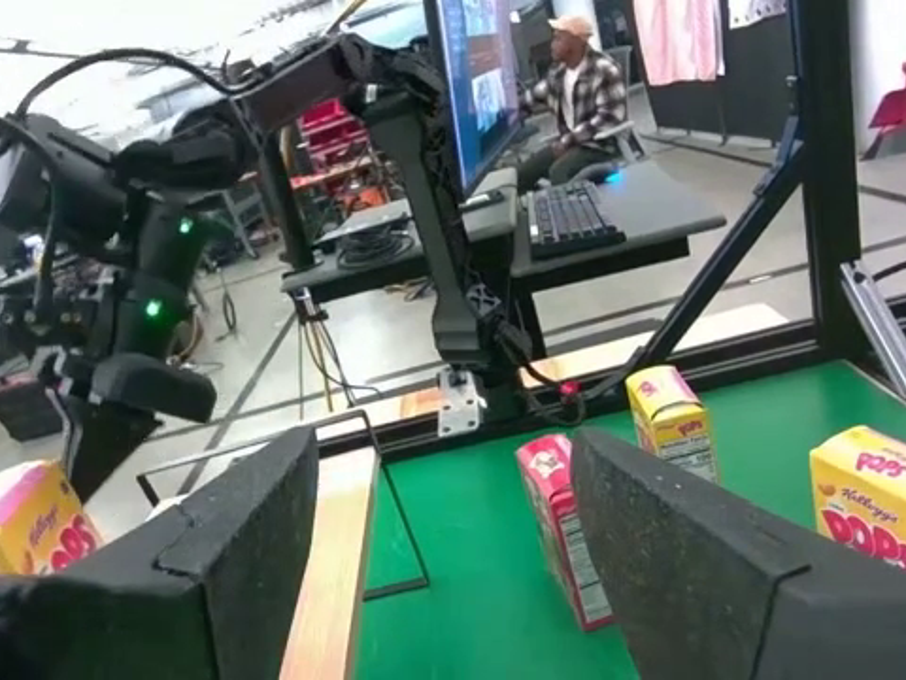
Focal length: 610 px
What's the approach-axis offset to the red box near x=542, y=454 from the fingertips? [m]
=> About 0.295 m.
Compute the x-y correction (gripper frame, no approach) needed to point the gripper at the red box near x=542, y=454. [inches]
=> Right by 3.9 in, then down by 6.7 in.
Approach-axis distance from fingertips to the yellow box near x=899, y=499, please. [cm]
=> About 17.7 cm.
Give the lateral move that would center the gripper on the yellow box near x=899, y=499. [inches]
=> Right by 10.2 in.
